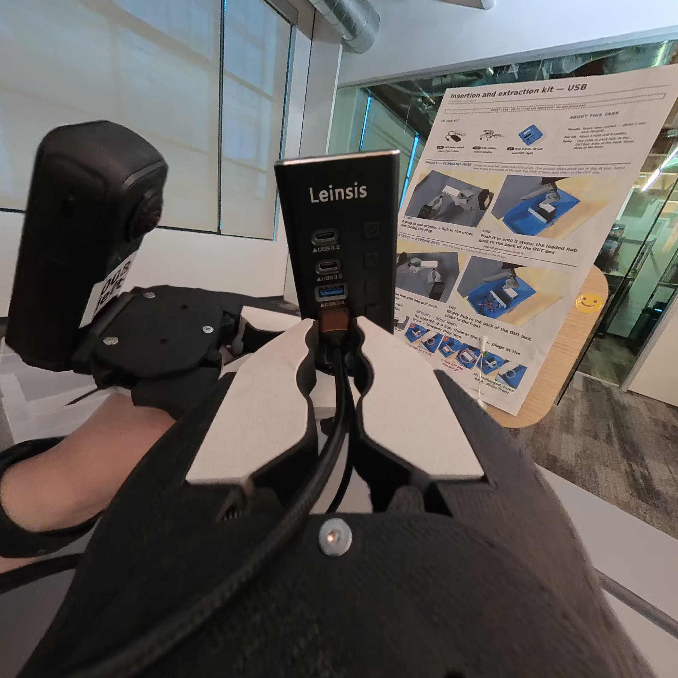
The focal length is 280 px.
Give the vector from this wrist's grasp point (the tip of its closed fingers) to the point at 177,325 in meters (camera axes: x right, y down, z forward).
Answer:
(-0.085, 0.000, 0.007)

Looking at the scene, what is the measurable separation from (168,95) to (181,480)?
3275 millimetres

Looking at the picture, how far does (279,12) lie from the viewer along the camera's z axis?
262.4 cm

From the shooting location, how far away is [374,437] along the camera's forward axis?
2.84 inches

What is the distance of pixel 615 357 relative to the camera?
4.110 meters

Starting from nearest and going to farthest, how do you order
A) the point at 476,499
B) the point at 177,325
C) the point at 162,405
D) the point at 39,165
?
the point at 476,499 → the point at 39,165 → the point at 162,405 → the point at 177,325

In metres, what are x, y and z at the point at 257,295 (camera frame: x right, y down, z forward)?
(-1.018, -0.543, 3.541)

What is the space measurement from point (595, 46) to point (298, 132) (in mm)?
2546

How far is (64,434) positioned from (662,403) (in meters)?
4.385

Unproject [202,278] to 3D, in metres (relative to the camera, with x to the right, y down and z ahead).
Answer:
(-1.413, -0.632, 2.952)

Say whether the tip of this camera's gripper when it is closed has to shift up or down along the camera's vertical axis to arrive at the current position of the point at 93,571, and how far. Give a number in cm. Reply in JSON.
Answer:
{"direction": "down", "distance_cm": 4.8}

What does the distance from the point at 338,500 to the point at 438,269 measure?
36.0 cm

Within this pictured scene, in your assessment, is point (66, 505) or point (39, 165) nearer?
point (39, 165)

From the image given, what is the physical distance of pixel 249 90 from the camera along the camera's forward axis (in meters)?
2.739

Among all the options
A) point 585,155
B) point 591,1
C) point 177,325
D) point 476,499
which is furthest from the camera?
point 591,1

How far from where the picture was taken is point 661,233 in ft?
14.412

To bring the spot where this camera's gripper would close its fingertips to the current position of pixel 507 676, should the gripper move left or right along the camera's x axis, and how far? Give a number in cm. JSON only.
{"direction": "right", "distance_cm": 2.3}

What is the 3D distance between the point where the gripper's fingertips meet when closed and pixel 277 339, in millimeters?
41

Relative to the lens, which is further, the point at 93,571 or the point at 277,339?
the point at 277,339

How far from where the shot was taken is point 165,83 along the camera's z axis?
225.2 cm

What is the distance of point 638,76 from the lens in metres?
0.332

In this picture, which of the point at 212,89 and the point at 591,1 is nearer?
the point at 591,1

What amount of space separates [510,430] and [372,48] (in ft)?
11.625

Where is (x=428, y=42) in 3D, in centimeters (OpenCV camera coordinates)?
(75.1, -249.4, 239.6)

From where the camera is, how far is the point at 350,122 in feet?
10.447

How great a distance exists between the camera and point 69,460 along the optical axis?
0.517ft

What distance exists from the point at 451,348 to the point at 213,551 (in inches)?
16.35
